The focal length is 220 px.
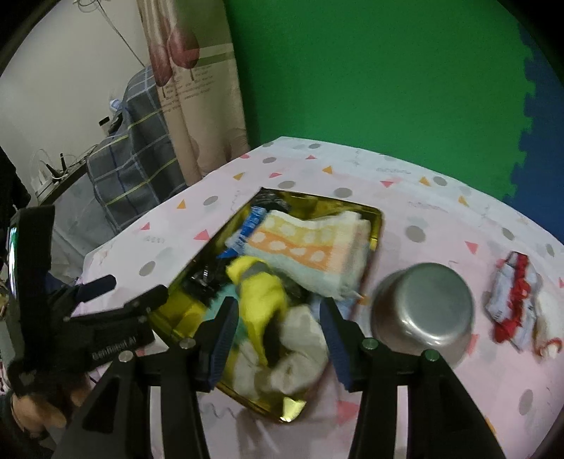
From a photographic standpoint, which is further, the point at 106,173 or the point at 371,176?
the point at 106,173

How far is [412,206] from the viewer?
0.294 meters

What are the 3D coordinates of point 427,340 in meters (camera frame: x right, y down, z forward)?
(0.121, 0.078, 0.132)

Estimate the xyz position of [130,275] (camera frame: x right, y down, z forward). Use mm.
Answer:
(-247, 53, 300)

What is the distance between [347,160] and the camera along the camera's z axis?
16.81 inches

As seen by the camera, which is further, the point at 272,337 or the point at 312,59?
the point at 312,59

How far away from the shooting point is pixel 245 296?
0.155 metres

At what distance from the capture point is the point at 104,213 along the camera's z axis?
0.636m

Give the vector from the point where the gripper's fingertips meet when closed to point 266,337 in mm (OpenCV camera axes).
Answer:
(-10, 31, 19)

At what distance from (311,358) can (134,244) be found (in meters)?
0.387

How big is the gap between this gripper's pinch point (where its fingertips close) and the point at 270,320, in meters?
0.030

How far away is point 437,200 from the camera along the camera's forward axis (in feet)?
0.955

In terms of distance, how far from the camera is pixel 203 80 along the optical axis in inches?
16.35

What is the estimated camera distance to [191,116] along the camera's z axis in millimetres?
458

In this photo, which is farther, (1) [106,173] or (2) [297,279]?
(1) [106,173]

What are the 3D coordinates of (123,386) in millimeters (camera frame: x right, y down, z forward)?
(-54, 49, 48)

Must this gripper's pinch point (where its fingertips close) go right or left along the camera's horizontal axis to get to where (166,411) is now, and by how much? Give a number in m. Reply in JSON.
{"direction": "left", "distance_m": 0.034}

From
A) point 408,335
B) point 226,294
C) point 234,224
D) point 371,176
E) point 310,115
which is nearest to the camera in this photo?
point 408,335

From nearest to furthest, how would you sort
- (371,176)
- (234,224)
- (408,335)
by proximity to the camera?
1. (408,335)
2. (234,224)
3. (371,176)

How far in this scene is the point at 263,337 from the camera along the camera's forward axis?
144 millimetres

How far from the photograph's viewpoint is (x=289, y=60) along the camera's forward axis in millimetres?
426

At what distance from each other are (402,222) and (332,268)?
193mm

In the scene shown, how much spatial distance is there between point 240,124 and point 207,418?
71.7cm

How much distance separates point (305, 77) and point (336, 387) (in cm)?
62.9

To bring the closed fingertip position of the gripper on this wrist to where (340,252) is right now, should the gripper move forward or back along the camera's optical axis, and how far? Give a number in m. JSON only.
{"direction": "forward", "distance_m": 0.026}

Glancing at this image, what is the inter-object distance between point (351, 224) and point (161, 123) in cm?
84.0

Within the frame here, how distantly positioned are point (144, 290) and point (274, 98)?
0.613m
